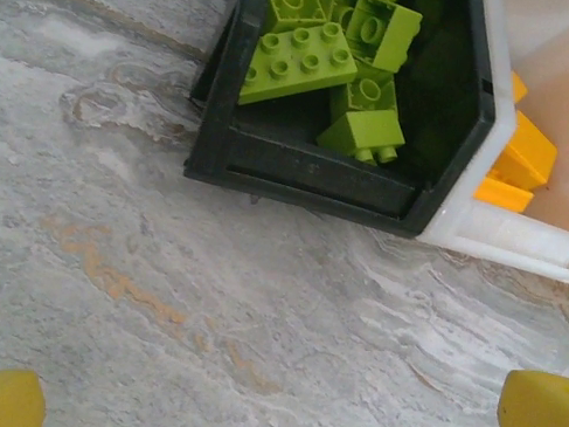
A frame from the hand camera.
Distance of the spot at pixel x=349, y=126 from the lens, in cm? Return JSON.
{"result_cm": 22.8}
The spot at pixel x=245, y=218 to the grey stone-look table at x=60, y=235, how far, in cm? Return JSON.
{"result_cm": 8.4}
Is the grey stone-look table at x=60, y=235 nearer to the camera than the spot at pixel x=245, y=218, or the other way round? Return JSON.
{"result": "grey stone-look table at x=60, y=235"}
